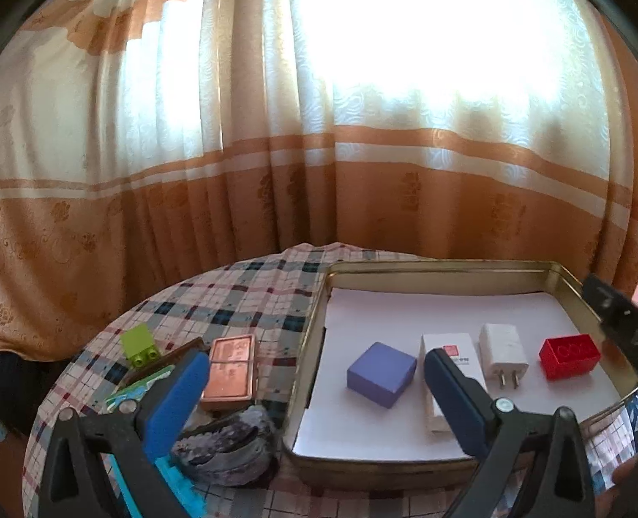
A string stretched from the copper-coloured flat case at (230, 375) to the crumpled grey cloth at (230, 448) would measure 0.075 meters.
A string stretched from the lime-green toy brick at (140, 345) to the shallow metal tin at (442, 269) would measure 0.308 meters.
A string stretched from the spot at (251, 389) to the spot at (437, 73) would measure 0.487 meters.
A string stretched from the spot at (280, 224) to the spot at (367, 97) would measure 0.335 meters.
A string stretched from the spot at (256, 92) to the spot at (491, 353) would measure 0.583 meters.
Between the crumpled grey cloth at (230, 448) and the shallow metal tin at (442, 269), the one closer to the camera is the crumpled grey cloth.
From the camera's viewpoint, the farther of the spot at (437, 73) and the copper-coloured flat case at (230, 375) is the spot at (437, 73).
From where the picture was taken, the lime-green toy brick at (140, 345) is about 0.184 meters away.
